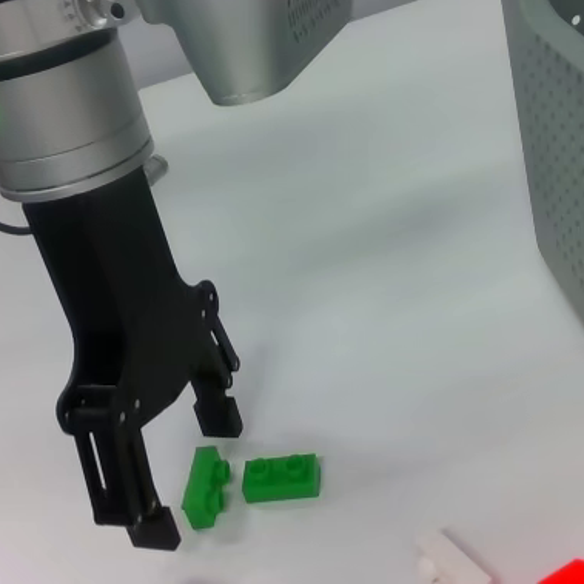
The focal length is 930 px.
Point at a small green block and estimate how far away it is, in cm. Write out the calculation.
Position in the image: (205, 484)
Edges: (198, 528), (214, 447)
Apparent size = √((214 - 198)² + (528 - 447)²) = 83 px
Real size ≈ 3.4 cm
Depth = focal length × real size / apparent size = 930 × 3.4 / 83 = 38.1 cm
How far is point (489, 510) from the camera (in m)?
0.363
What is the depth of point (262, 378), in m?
0.454
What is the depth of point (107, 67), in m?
0.309
